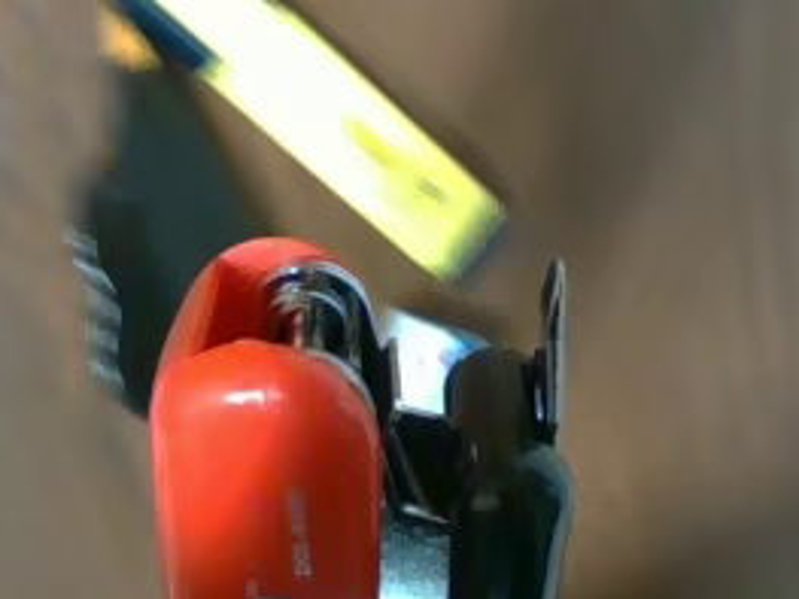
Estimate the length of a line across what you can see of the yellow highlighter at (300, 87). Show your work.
Actual size ≈ 2.5 cm
Endpoints: (265, 131), (334, 46)
Apparent size = sqrt((334 - 265)^2 + (131 - 46)^2) = 109 px
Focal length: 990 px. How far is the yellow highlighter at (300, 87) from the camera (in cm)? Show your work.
Depth = focal length * actual size / apparent size = 990 * 2.5 / 109 = 22.7 cm
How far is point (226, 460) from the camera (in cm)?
6.4
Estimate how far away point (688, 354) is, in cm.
30.1
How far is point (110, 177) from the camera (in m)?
0.234
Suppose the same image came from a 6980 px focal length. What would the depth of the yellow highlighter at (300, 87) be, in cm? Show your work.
Depth = focal length * actual size / apparent size = 6980 * 2.5 / 109 = 160.1 cm
